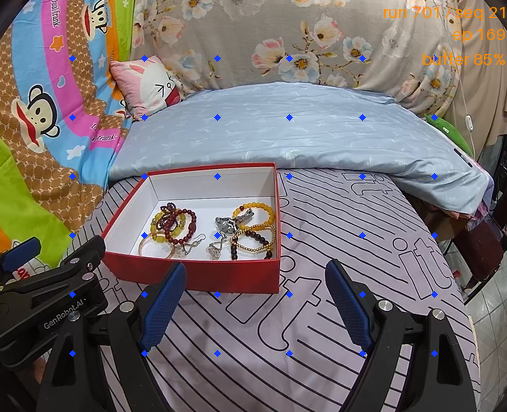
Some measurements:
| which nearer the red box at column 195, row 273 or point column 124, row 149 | the red box at column 195, row 273 |
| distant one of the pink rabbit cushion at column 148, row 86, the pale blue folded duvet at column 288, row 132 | the pink rabbit cushion |
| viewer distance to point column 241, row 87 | 982 millimeters |
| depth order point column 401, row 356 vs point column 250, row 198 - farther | point column 250, row 198 |
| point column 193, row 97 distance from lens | 965 millimeters |
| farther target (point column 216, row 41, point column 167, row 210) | point column 216, row 41 |
